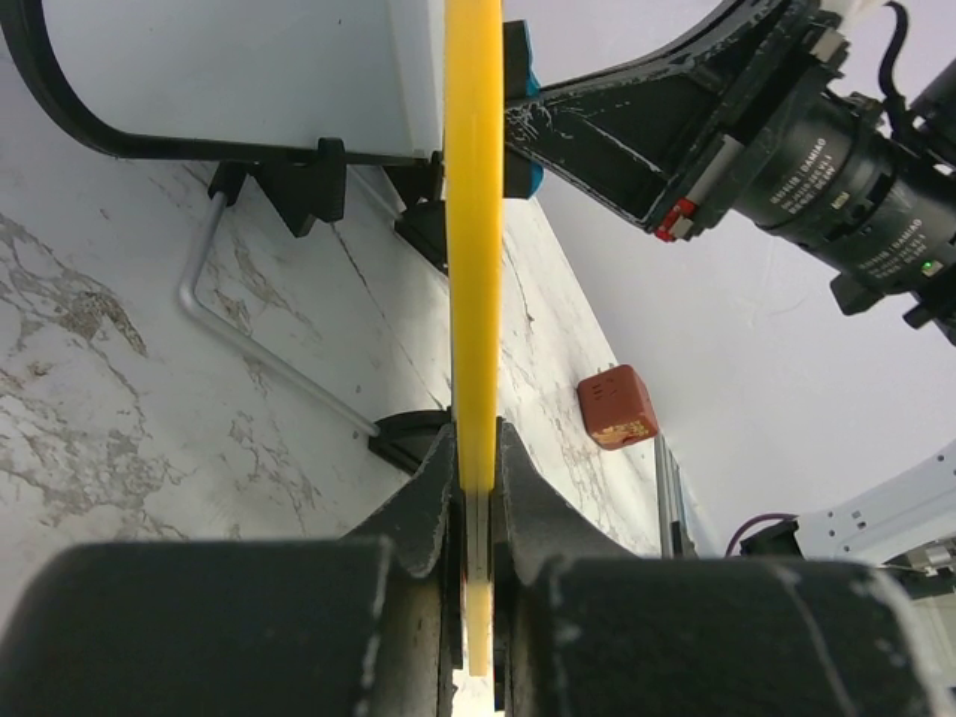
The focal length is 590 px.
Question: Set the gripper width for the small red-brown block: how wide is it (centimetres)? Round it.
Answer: 6

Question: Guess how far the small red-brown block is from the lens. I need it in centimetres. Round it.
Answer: 54

